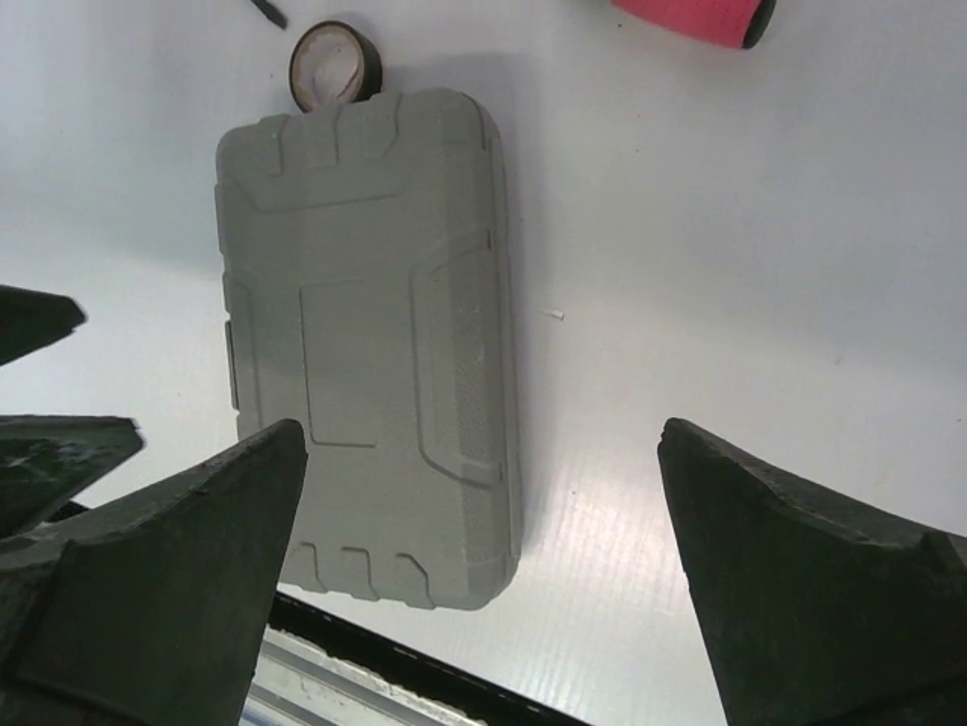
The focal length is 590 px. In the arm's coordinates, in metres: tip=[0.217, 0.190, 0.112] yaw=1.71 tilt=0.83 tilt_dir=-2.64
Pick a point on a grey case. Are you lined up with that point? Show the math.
Grey case: pixel (364, 215)
Spot straight below the gripper: (573, 371)
Gap right in the picture ~ -0.069 m
Gap up in the picture ~ 0.061 m
Picture right, in the arm's axes = (cos(yaw), sin(yaw)) = (cos(1.71), sin(1.71)) = (-0.139, 0.990)
Picture up, in the arm's axes = (-sin(yaw), cos(yaw)) = (-0.990, -0.139)
Move = gap right * picture right + gap up * picture up = -0.069 * (-0.139, 0.990) + 0.061 * (-0.990, -0.139) = (-0.051, -0.077) m
New position = tip + move = (0.217, 0.190) + (-0.051, -0.077) = (0.166, 0.113) m
Length of the move = sqrt((-0.051)**2 + (-0.077)**2) = 0.092 m
Lined up (within 0.02 m)? 0.092 >= 0.02, so no
